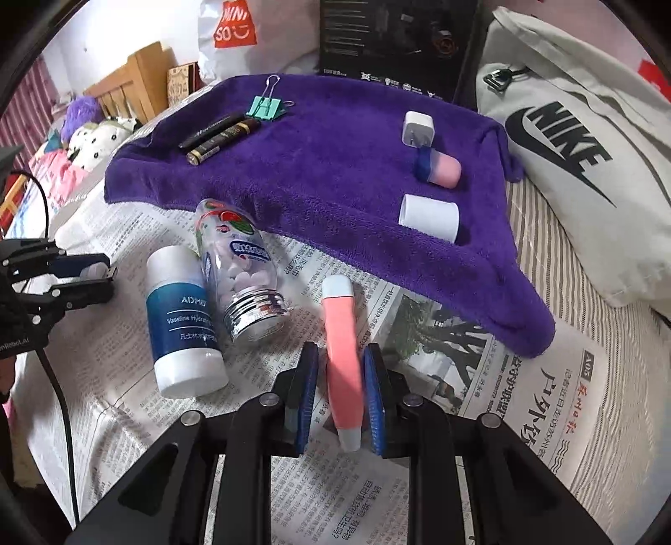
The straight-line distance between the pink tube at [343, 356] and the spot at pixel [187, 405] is 87 mm.
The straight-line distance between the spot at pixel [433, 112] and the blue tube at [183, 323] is 277 mm.
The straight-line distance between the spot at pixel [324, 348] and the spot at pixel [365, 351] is 23 mm.
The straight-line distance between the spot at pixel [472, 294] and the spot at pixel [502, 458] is 85 mm.
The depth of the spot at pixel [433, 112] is 207 mm.
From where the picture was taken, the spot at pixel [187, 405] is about 107 mm away.
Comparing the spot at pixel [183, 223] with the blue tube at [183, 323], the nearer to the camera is the blue tube at [183, 323].
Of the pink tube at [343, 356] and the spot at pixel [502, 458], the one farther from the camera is the pink tube at [343, 356].
